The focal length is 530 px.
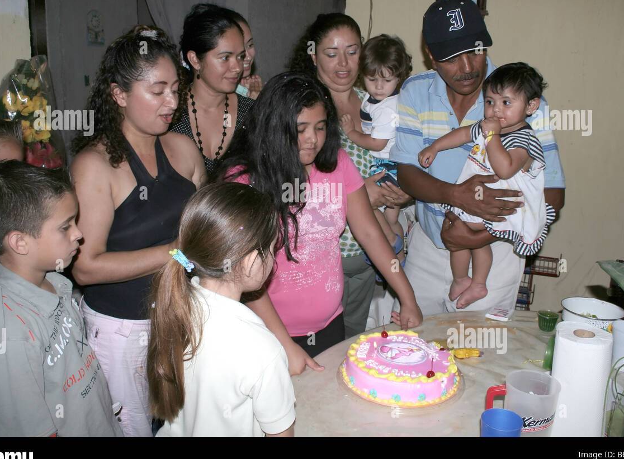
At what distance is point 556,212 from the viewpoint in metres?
2.46

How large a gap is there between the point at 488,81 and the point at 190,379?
1791 mm

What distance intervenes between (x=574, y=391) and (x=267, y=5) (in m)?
5.48

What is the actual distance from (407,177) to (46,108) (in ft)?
5.57

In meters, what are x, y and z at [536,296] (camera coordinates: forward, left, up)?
(3.96, -1.66, -0.50)

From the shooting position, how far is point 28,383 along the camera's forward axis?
1.45m

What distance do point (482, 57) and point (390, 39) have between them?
0.68 m

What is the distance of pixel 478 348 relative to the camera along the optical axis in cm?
184

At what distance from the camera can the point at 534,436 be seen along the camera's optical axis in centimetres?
134

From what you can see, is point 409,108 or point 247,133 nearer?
point 247,133

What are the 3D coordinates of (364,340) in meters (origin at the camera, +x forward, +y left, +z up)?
(1.79, -0.18, -0.37)

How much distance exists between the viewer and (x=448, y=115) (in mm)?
2465

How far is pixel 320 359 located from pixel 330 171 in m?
0.71

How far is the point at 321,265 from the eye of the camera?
202 centimetres

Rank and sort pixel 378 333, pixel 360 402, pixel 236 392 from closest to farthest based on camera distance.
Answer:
pixel 236 392 → pixel 360 402 → pixel 378 333

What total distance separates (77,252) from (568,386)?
1502 millimetres

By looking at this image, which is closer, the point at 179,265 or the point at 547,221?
the point at 179,265

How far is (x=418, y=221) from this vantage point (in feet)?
8.91

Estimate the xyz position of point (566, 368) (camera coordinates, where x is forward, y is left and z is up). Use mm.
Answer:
(1316, -624, -341)

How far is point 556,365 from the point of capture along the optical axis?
1.35 meters

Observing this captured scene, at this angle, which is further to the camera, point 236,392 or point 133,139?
point 133,139

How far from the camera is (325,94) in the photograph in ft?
6.55

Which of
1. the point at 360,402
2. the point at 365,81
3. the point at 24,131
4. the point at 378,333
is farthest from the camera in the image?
the point at 365,81
